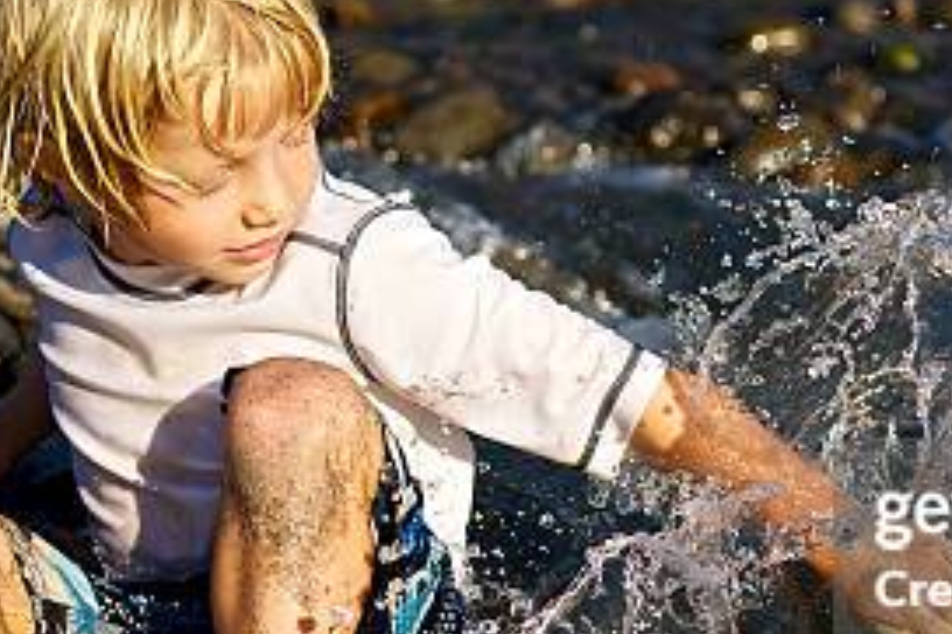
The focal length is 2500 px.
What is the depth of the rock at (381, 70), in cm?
766.8
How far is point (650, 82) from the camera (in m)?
7.750
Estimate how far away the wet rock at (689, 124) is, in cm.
707.8
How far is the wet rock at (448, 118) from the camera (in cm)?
698.8
